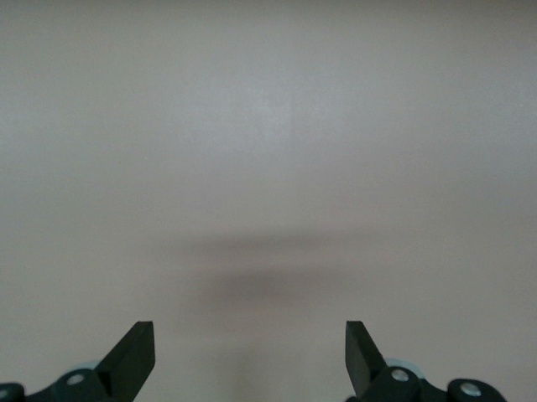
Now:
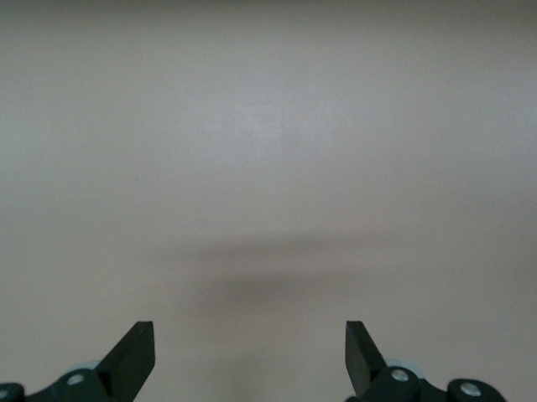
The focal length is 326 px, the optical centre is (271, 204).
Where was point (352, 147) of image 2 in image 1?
[365, 133]
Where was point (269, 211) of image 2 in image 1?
[278, 199]
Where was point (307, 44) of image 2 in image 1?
[319, 24]
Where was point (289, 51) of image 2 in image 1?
[300, 31]
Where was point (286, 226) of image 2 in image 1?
[295, 214]
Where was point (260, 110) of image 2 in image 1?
[269, 93]
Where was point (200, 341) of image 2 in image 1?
[204, 333]
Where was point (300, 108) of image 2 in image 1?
[311, 91]
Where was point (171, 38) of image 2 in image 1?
[177, 17]
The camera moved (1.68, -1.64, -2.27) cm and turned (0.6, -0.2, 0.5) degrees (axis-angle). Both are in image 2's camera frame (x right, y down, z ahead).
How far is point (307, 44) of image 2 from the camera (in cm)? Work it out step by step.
In image 1: (319, 24)
Lens distortion: small
With the camera's turn undone = (319, 24) rotated by (-0.6, 0.2, -0.5) degrees = (318, 28)
Parallax in y = 28 − 44 = -16 px
Pixels from centre = 28 − 204 = -176 px
Depth = (focal length × move down − pixels from centre × move ahead) / parallax = (326 × (-1.64) − (-176) × (-2.27)) / (-16) = (-534.64 − 399.52) / (-16) = -934.16 / (-16) = 58.4 cm
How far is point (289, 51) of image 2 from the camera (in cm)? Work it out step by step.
In image 1: (300, 31)
Lens distortion: small
With the camera's turn undone = (300, 31) rotated by (-0.6, 0.2, -0.5) degrees = (299, 35)
Parallax in y = 35 − 51 = -16 px
Pixels from centre = 35 − 204 = -169 px
Depth = (focal length × move down − pixels from centre × move ahead) / parallax = (326 × (-1.64) − (-169) × (-2.27)) / (-16) = (-534.64 − 383.63) / (-16) = -918.27 / (-16) = 57.4 cm
